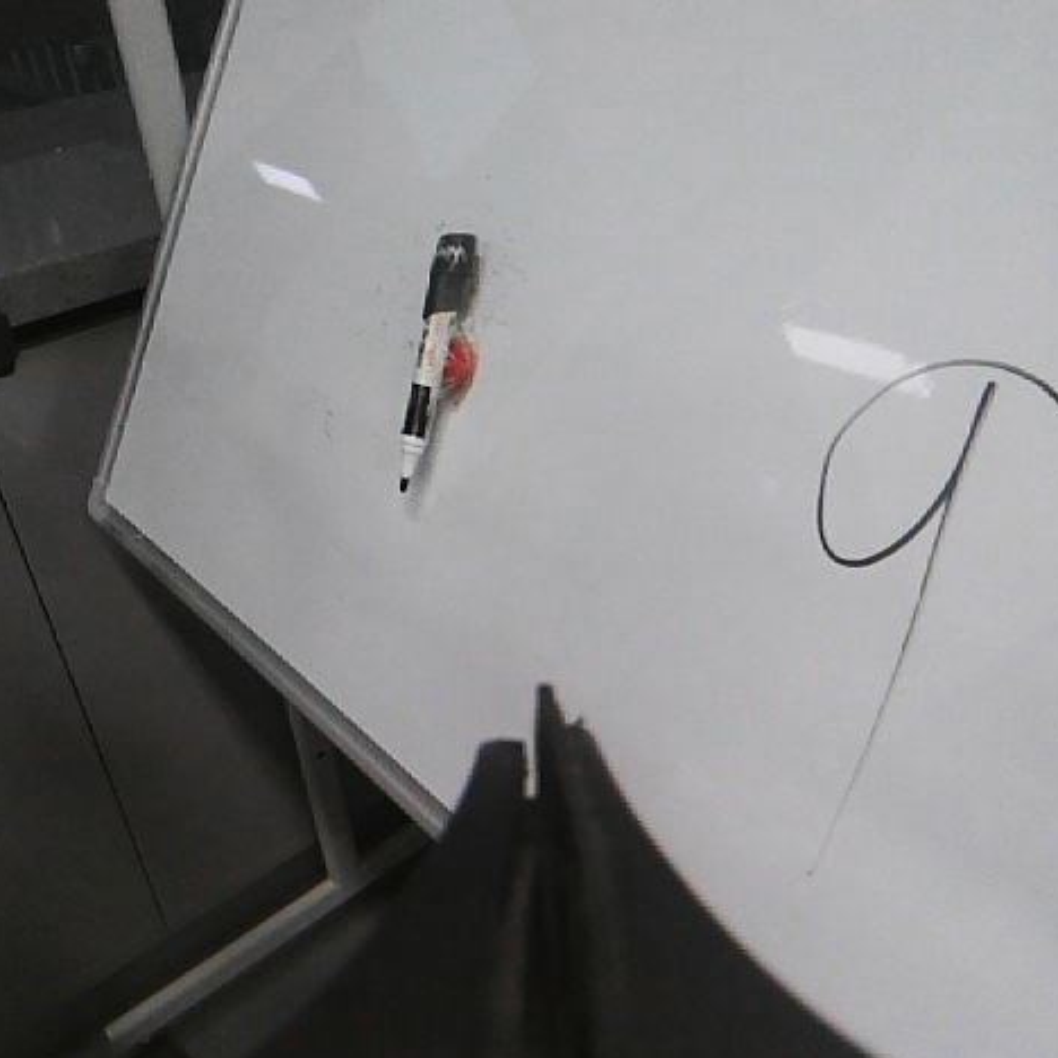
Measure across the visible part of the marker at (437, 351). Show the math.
Physical size ≈ 12.8 cm
Opposite edges: (416, 467), (460, 233)
Size in the image = √((460 − 416)² + (467 − 233)²) = 238 px
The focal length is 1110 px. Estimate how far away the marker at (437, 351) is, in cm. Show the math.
Distance from the camera = focal length × physical size ÷ size in the image = 1110 × 12.8 ÷ 238 = 59.7 cm
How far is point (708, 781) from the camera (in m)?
0.480
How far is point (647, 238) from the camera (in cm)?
52.4
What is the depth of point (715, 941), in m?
0.076
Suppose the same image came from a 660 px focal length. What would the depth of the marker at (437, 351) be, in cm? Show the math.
Distance from the camera = focal length × physical size ÷ size in the image = 660 × 12.8 ÷ 238 = 35.5 cm
